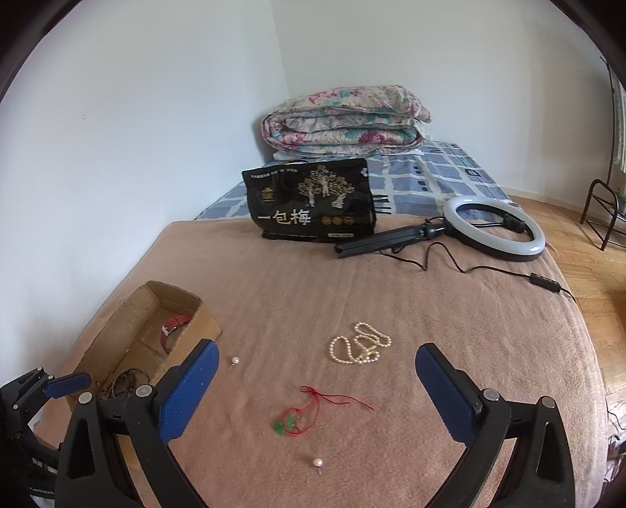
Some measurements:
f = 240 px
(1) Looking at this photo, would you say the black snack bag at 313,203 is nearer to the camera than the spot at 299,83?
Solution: Yes.
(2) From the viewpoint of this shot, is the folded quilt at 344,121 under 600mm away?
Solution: No.
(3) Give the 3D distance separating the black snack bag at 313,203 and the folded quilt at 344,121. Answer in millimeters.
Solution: 720mm.
